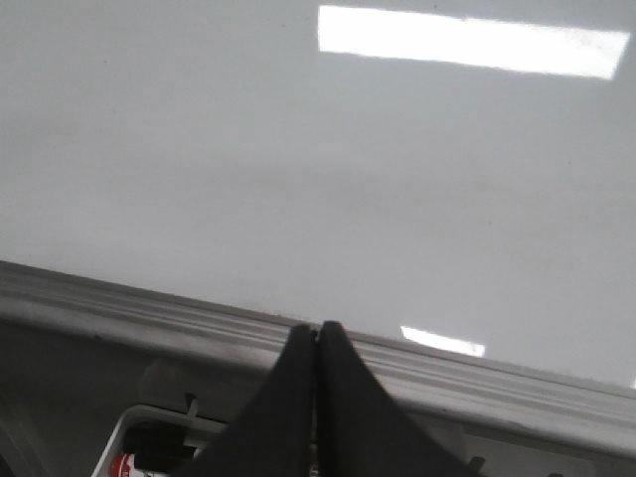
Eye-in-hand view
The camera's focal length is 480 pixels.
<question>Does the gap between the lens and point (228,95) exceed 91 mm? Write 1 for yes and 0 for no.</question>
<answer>1</answer>
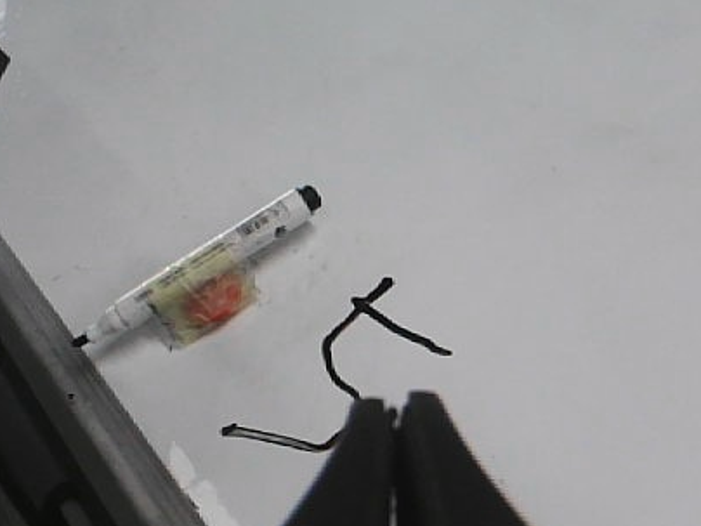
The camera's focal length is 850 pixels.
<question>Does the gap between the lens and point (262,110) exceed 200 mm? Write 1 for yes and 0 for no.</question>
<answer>1</answer>
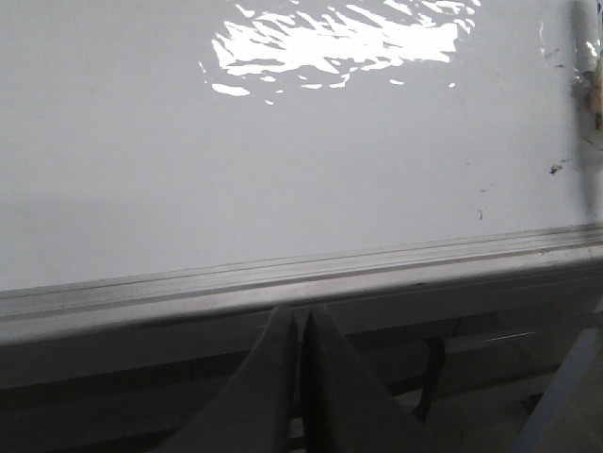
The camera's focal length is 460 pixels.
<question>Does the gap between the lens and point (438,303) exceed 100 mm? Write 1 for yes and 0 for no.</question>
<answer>1</answer>
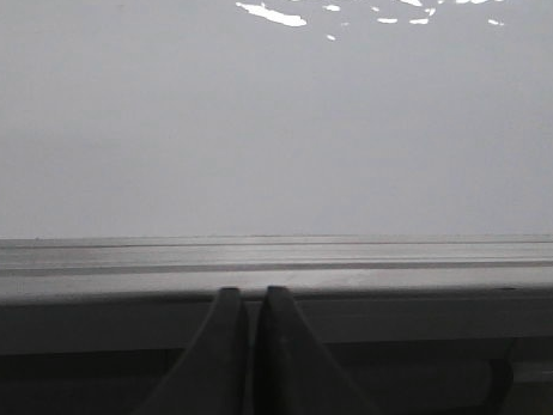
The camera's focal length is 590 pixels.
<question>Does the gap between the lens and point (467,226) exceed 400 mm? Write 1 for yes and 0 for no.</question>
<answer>0</answer>
